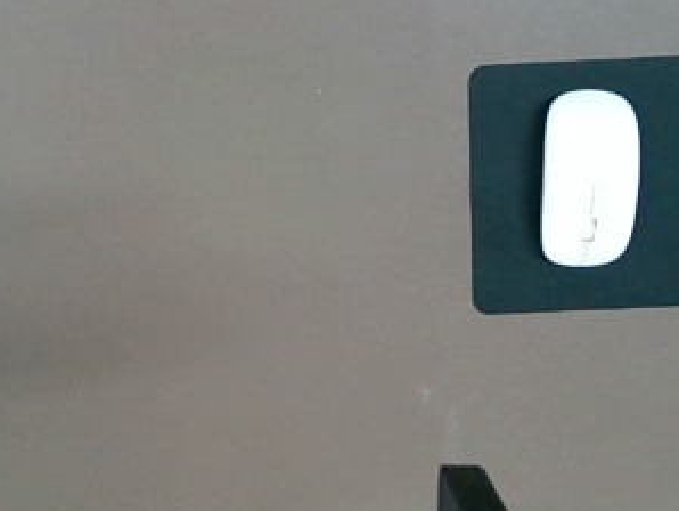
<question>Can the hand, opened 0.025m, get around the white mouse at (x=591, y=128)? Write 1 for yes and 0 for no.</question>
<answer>0</answer>
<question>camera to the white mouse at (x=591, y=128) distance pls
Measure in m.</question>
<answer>Roughly 0.543m.</answer>
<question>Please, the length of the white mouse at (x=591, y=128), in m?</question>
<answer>Roughly 0.111m.</answer>
